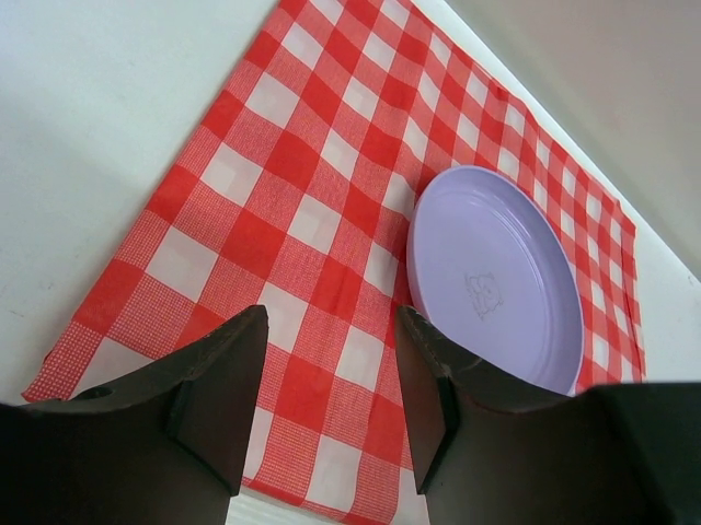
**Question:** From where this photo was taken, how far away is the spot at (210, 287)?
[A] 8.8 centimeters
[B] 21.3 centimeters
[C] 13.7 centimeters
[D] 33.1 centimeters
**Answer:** [B]

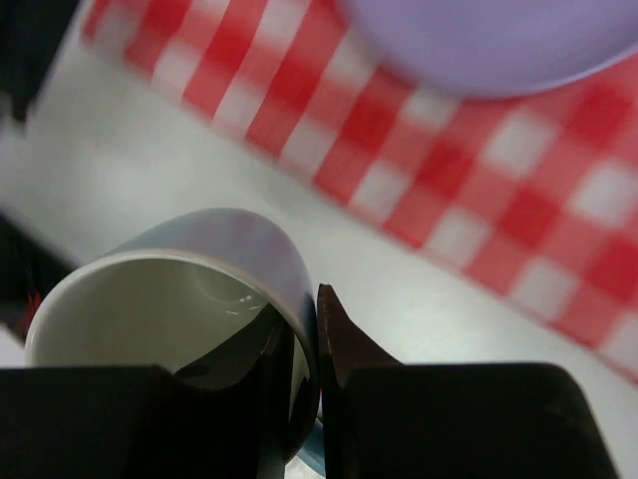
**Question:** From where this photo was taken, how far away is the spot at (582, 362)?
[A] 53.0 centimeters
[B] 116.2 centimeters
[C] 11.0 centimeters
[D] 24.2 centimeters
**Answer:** [D]

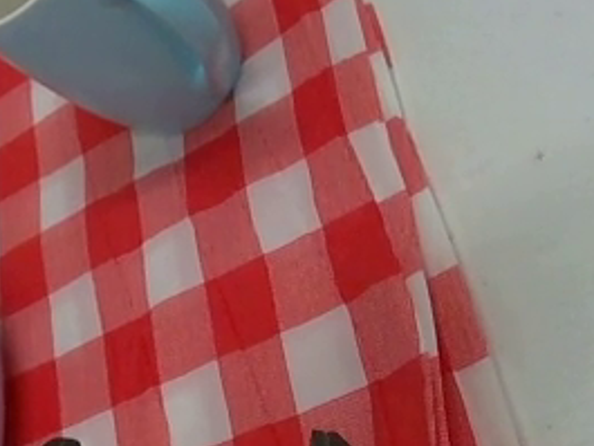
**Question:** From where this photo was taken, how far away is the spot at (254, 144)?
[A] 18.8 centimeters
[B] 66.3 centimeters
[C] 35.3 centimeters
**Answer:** [C]

